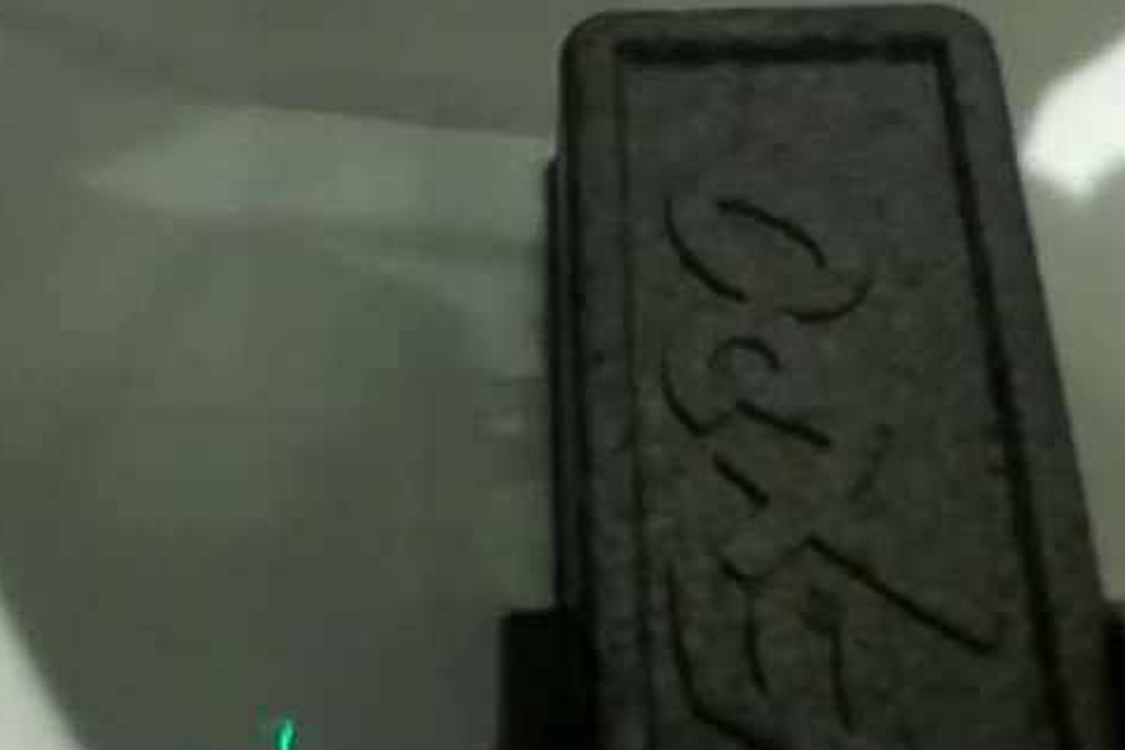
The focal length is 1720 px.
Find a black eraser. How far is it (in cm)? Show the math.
Pixel: (828, 493)
Edges: (561, 602), (1084, 505)
Apparent size = √((1084 - 561)² + (602 - 505)²) = 532 px
Actual size ≈ 4.9 cm
Depth = focal length × actual size / apparent size = 1720 × 4.9 / 532 = 15.8 cm
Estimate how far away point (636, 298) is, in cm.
17.0
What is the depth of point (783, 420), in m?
0.16
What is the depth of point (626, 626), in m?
0.15
